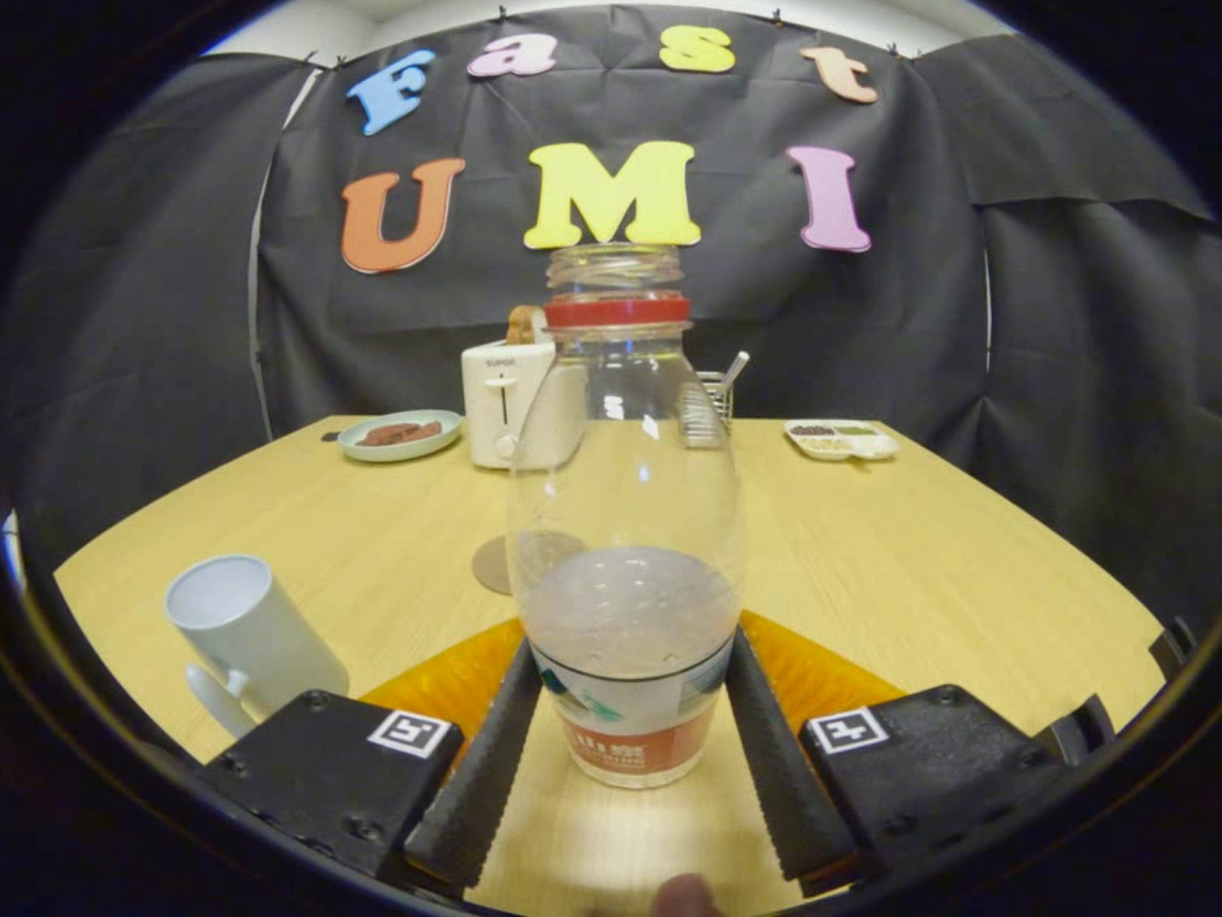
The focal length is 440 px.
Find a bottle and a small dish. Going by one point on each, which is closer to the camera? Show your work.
Bottle: at (625, 515), depth ~ 9.2 cm
Small dish: at (835, 440), depth ~ 53.6 cm
Comparison: 9.2 < 53.6
Closer: bottle
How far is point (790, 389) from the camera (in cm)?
78.8
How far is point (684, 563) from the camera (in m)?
0.095
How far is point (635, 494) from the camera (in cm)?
9.2
